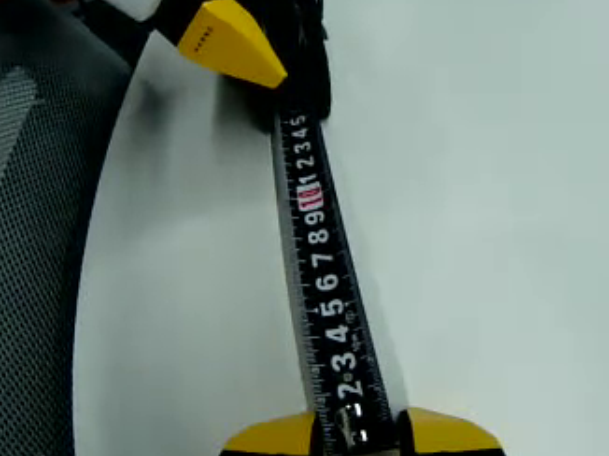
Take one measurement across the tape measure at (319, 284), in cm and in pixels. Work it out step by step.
Real size ≈ 2.4 cm
Edge pixels: (290, 292), (355, 275)
Apparent size = √((355 - 290)² + (292 - 275)²) = 67 px
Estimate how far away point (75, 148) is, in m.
0.21
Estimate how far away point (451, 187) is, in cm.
17.6
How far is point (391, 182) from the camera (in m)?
0.18
